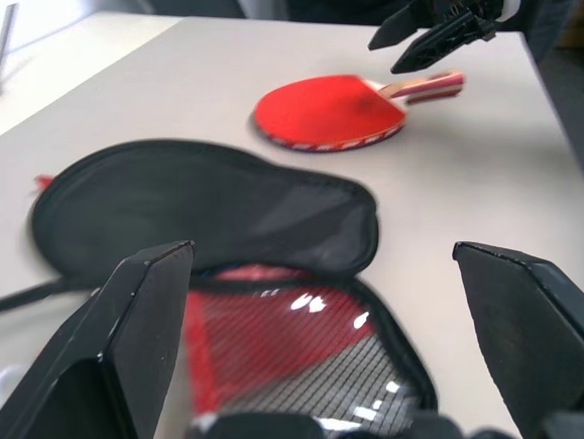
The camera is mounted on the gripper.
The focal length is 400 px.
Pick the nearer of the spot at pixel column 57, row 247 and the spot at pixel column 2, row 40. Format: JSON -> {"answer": "spot at pixel column 57, row 247"}
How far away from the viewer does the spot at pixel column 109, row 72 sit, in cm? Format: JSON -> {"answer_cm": 55.2}
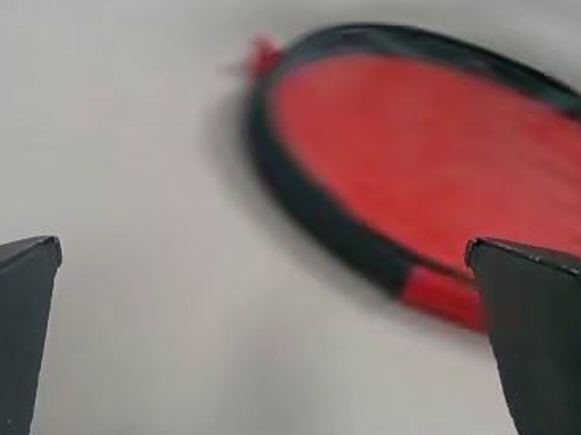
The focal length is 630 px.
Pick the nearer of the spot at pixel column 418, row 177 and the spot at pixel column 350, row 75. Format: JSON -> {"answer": "spot at pixel column 418, row 177"}
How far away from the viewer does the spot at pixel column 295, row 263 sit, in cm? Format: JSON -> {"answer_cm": 22.9}
